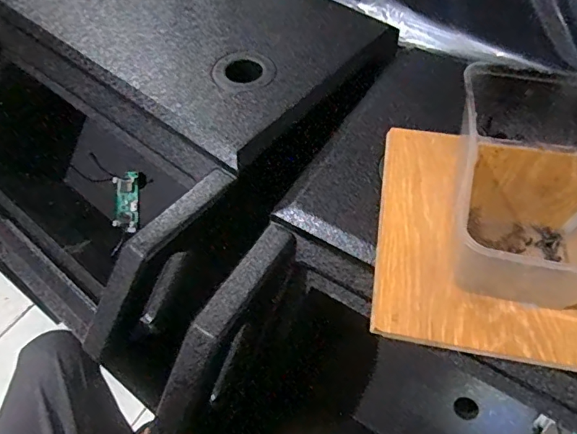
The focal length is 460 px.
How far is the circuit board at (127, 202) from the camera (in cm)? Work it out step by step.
Opposite edges: (127, 171), (127, 232)
Real size ≈ 9.1 cm
Size in the image = 232 - 171 = 61 px
Depth = focal length * real size / size in the image = 460 * 9.1 / 61 = 68.6 cm
